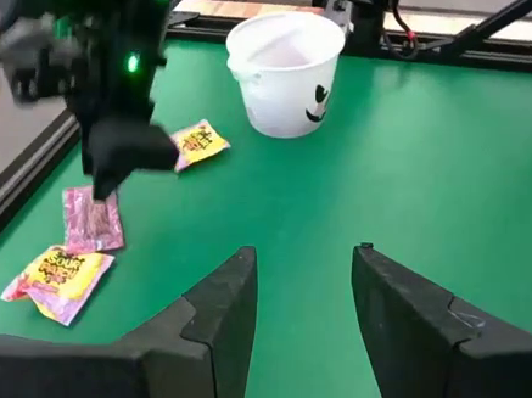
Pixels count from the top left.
**Question:** From the viewpoint of someone looking out from the camera, is the Sour Patch packet near (60, 276) on their left or right?
**Answer:** Left

**Question:** If this photo were placed immediately to the left of another photo, would the Sour Patch packet near (60, 276) be closer to the join than to this photo's outer edge?
**Answer:** No

